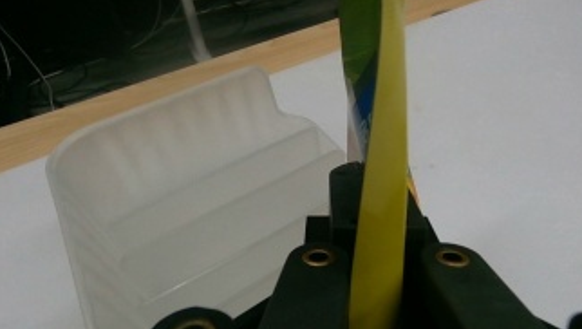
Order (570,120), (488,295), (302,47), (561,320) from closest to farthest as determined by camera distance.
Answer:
(488,295), (561,320), (570,120), (302,47)

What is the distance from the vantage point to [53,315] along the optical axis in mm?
241

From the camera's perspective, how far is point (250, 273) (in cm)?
21.7

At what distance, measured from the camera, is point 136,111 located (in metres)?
0.219

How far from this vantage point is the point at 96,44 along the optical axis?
1.634m

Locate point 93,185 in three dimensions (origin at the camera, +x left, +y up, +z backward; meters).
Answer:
(0.105, -0.011, -0.217)

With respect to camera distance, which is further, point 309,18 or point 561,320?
point 309,18

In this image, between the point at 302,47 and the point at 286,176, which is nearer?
the point at 286,176

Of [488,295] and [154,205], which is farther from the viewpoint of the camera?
[154,205]

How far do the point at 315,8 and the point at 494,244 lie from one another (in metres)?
1.860

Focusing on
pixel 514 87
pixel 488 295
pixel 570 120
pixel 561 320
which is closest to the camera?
pixel 488 295

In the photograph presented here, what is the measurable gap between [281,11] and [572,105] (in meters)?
1.764

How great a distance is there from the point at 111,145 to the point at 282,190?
97 mm

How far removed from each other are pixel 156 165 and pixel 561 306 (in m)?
0.245

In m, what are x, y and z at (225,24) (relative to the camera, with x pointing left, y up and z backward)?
(0.303, 0.652, -1.873)

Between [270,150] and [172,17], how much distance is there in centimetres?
162.8

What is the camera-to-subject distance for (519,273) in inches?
8.72

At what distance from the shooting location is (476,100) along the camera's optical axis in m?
0.336

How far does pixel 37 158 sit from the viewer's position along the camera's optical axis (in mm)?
372

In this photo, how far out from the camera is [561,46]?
38.2 centimetres

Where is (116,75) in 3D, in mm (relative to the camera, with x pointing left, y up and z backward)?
(704, 363, -1663)

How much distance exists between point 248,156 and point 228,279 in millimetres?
74

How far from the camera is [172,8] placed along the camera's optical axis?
1653 mm
